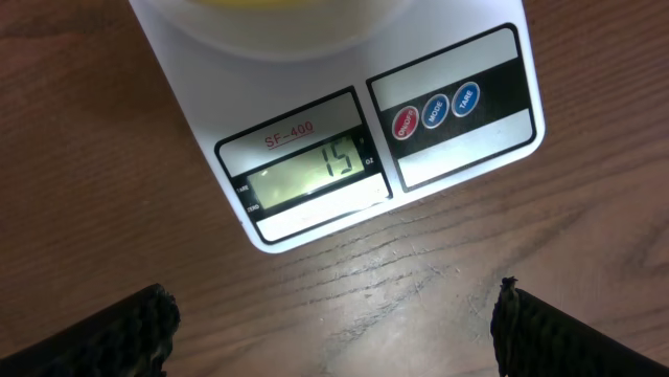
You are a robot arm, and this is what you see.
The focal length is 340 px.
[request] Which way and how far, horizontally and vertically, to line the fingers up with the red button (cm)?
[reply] 3.1 centimeters to the right and 3.2 centimeters up should do it.
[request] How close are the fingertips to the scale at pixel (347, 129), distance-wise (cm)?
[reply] 8.4 centimeters, roughly.
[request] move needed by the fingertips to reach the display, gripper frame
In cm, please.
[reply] About 0.2 centimeters to the left, 1.4 centimeters up and 7.6 centimeters forward.
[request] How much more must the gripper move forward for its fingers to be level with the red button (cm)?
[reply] About 8.0 centimeters, forward only.
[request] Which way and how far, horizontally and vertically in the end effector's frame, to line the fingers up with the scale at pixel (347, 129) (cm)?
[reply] The alignment correction needed for the scale at pixel (347, 129) in the gripper's own frame is 0.6 centimeters to the right and 2.9 centimeters up.
